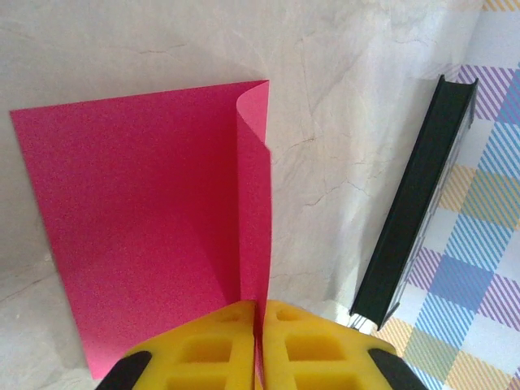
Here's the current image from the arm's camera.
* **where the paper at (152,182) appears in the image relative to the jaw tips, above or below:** Above
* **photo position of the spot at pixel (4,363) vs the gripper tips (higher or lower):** Lower
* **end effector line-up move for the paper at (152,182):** Left 3.5 centimetres, up 3.0 centimetres
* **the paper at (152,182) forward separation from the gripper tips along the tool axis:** 2.8 centimetres
